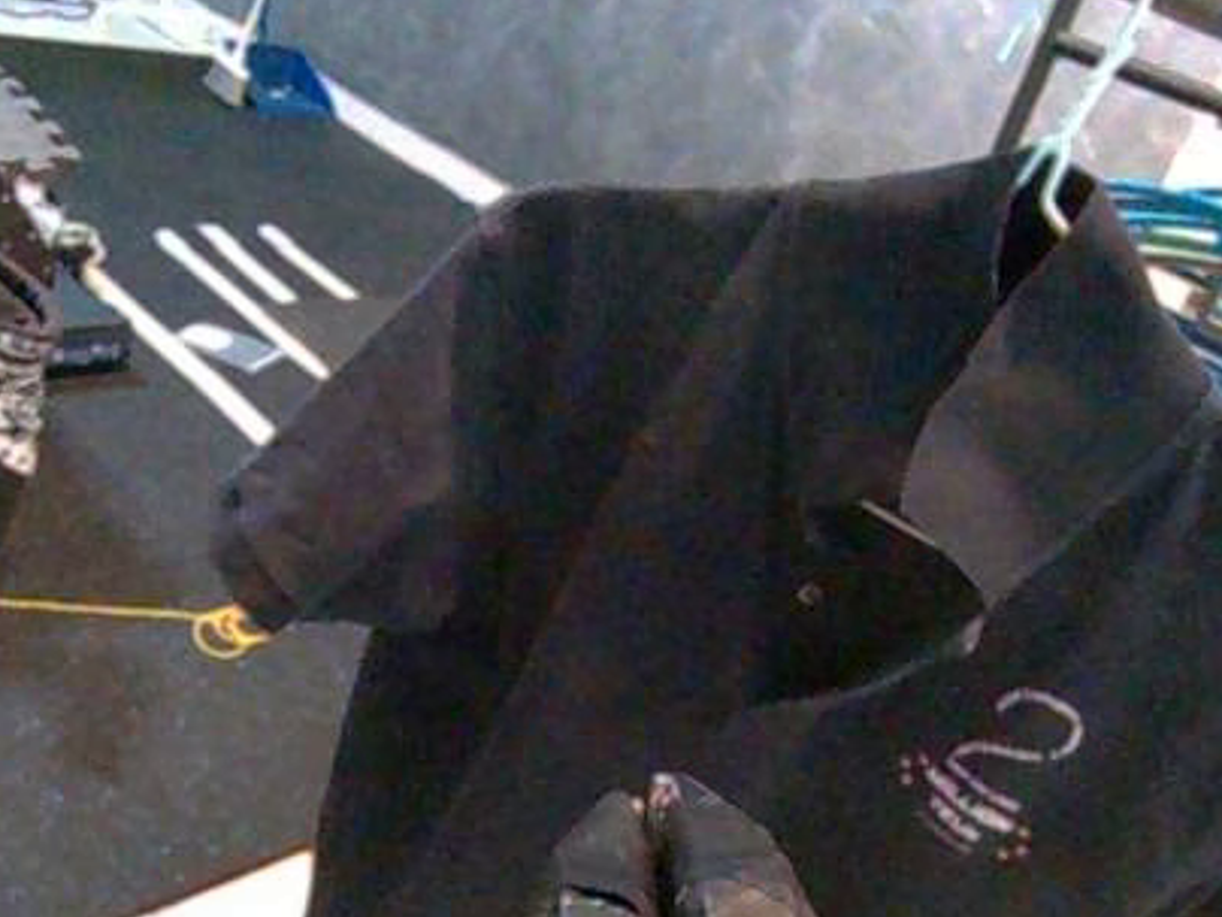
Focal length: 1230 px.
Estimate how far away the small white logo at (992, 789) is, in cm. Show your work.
Physical span ≈ 7.7 cm
Edge pixels: (931, 827), (1083, 735)
Apparent span = √((1083 − 931)² + (827 − 735)²) = 178 px
Distance = focal length × physical span / apparent span = 1230 × 7.7 / 178 = 53.2 cm
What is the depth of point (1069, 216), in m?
0.415
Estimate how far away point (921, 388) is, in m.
0.433
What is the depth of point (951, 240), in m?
0.413
